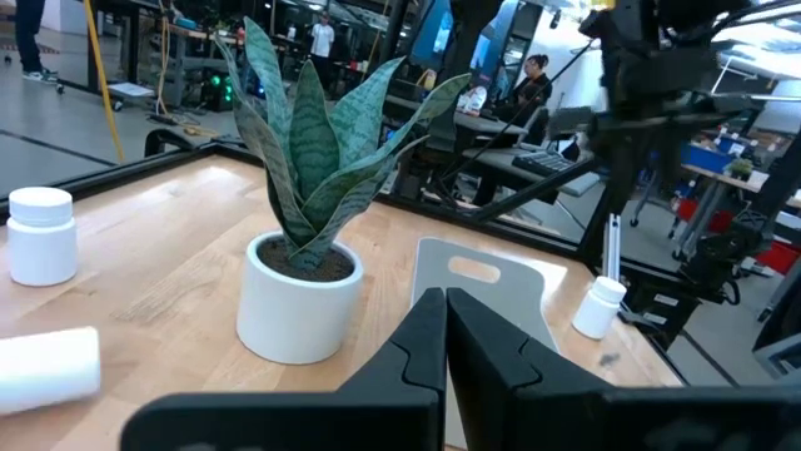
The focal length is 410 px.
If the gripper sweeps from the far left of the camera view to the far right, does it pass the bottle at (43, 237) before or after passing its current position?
before
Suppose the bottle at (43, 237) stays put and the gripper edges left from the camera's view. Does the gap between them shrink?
yes
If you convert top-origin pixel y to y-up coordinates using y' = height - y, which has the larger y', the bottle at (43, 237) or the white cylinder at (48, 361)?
the bottle
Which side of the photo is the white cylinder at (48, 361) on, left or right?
left
